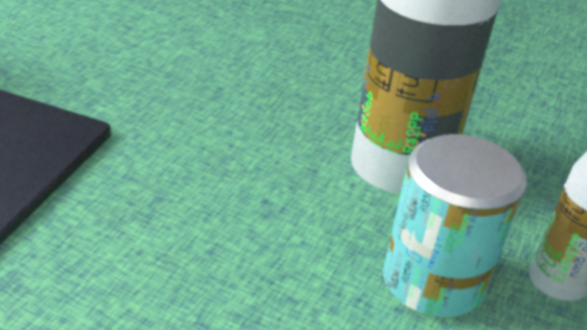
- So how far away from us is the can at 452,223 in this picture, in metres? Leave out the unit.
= 0.458
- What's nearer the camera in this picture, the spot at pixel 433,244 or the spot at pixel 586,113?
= spot at pixel 433,244
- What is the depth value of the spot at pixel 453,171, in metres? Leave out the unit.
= 0.469
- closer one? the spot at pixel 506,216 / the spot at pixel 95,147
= spot at pixel 506,216
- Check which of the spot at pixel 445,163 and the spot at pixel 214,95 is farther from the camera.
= spot at pixel 214,95
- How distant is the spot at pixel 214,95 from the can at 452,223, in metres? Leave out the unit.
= 0.332
